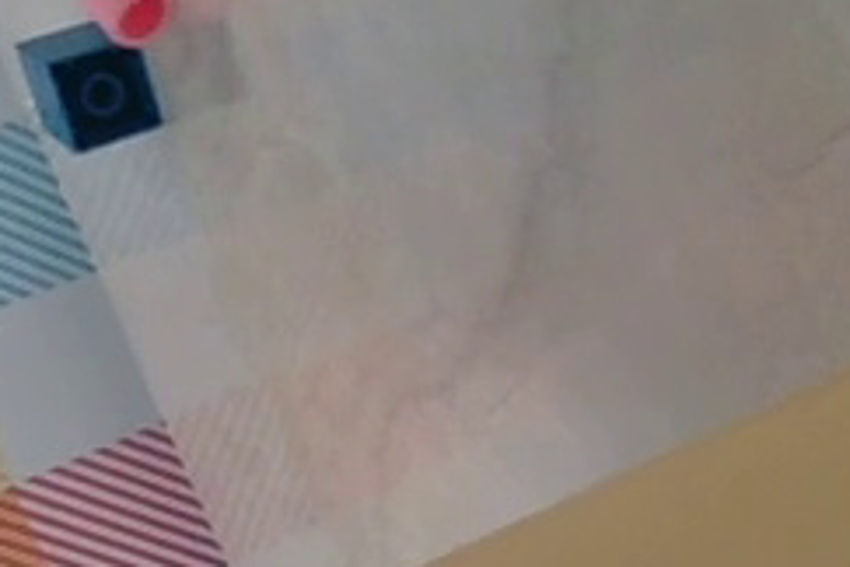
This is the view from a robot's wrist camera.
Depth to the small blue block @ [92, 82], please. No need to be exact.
~45 cm
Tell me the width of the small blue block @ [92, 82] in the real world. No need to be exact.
~4 cm
